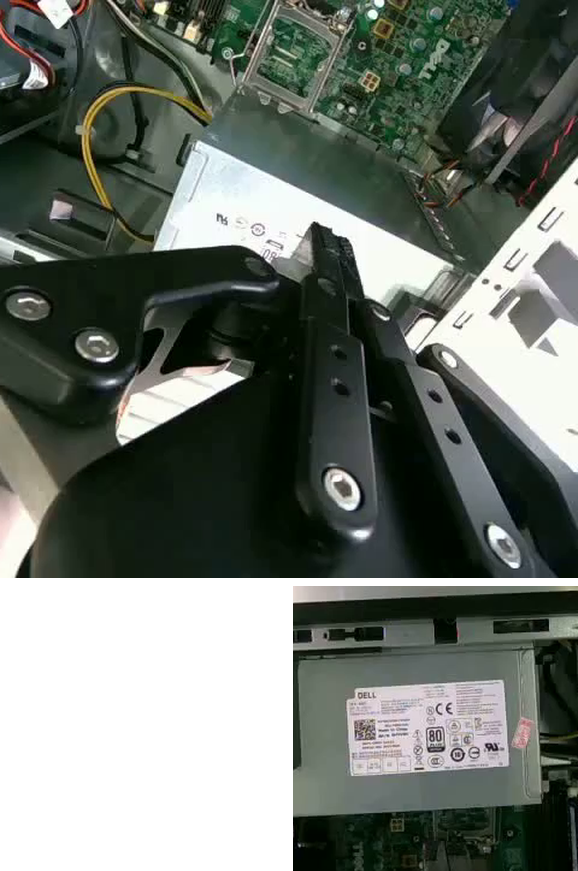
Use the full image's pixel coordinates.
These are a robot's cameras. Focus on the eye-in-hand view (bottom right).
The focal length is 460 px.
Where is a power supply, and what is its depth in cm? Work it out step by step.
Pixel: (409, 745)
Edges: (298, 736), (536, 723)
Span in the image = sqrt((536 - 298)^2 + (736 - 723)^2) = 238 px
Real span: about 11.6 cm
Distance from the camera = focal length * real span / span in the image = 460 * 11.6 / 238 = 22.4 cm
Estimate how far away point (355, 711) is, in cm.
22.3
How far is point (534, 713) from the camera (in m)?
0.225
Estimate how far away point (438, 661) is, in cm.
22.4
